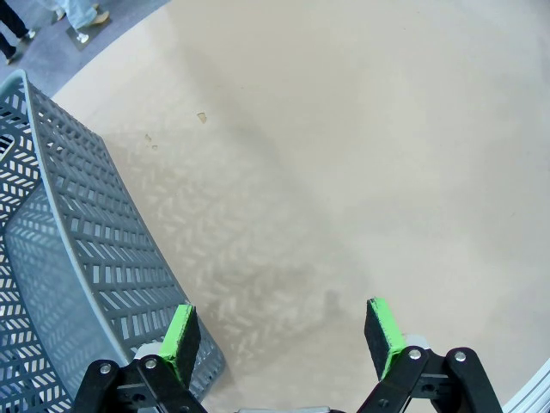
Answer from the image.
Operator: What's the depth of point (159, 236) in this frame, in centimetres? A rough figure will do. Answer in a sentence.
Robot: Seen from the camera, point (159, 236) lies at a depth of 27 cm.
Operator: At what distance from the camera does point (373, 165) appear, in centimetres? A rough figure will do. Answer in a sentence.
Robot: Point (373, 165) lies at roughly 25 cm from the camera.
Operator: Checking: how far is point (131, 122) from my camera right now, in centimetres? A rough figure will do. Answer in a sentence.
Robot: Point (131, 122) sits 29 cm from the camera.
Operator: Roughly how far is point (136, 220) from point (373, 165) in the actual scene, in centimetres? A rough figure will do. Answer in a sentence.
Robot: A string stretched from point (136, 220) to point (373, 165) would measure 21 cm.
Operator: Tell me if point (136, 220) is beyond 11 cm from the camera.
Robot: yes
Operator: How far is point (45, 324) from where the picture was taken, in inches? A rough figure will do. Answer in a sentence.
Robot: From the viewpoint of this photo, point (45, 324) is 11 in away.
